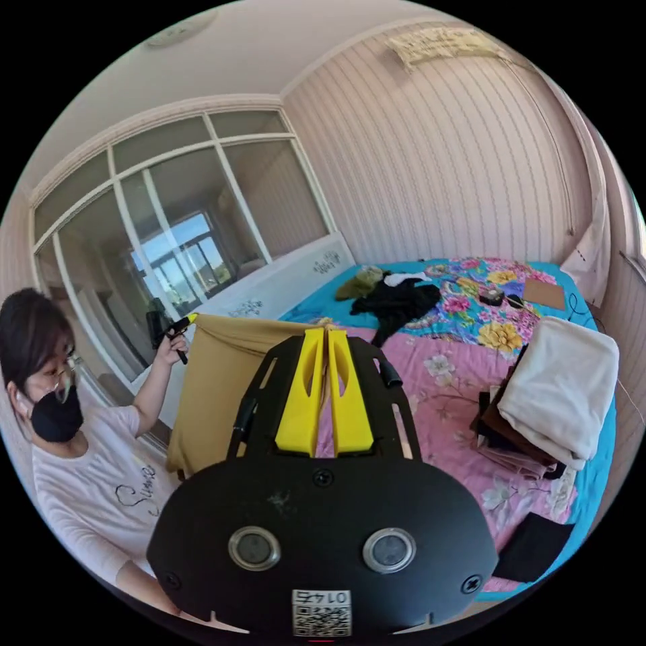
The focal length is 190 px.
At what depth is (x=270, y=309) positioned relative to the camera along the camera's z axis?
61.73 inches

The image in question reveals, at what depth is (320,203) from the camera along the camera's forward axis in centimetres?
186.7

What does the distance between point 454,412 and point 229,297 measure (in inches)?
60.83

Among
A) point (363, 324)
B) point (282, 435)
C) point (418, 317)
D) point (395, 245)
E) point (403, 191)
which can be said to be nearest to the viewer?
point (282, 435)

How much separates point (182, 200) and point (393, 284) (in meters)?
1.824

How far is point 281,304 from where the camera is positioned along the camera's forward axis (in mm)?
1630

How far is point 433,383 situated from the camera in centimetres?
60.7

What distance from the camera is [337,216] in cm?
191.1

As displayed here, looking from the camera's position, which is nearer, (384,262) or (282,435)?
(282,435)

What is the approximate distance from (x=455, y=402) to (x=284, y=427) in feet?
2.196

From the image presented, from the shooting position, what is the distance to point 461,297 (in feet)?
3.033

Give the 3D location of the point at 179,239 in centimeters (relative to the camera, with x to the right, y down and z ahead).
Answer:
(-113.8, -70.3, 111.6)

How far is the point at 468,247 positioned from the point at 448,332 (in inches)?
41.99

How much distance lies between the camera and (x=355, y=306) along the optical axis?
126.5cm

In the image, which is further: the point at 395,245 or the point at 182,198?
the point at 395,245

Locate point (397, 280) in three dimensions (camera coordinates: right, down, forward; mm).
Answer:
(550, -365, 1337)

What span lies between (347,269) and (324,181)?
104.1cm

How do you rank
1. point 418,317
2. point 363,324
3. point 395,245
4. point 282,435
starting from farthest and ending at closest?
point 395,245 > point 363,324 > point 418,317 > point 282,435

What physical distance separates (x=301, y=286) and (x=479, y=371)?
1531 millimetres

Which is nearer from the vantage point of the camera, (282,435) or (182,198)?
(282,435)

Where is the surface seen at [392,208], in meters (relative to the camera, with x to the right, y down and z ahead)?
(0.634, -1.124, 1.479)

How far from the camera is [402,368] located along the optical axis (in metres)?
0.728

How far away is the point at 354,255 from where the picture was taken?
82.44 inches
